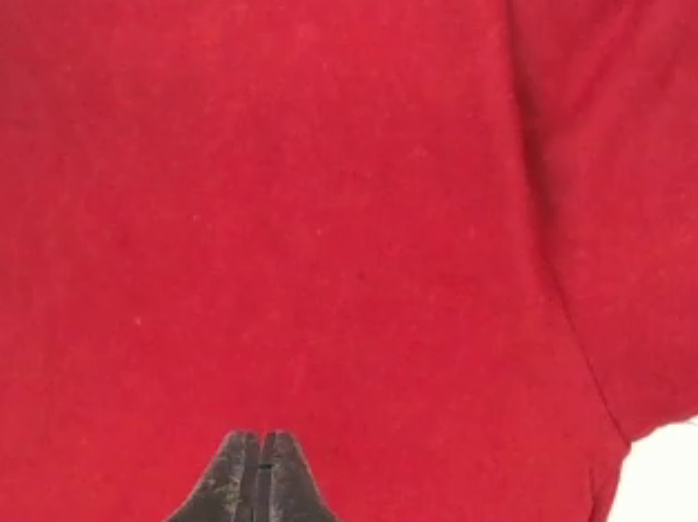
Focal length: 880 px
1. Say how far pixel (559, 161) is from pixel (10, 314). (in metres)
0.251 metres
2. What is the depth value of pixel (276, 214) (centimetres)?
36.2 centimetres
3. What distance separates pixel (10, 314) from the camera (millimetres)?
397 millimetres
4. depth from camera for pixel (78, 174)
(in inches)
15.1 inches
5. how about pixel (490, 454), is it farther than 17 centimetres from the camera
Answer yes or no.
yes
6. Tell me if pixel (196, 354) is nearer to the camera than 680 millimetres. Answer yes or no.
yes
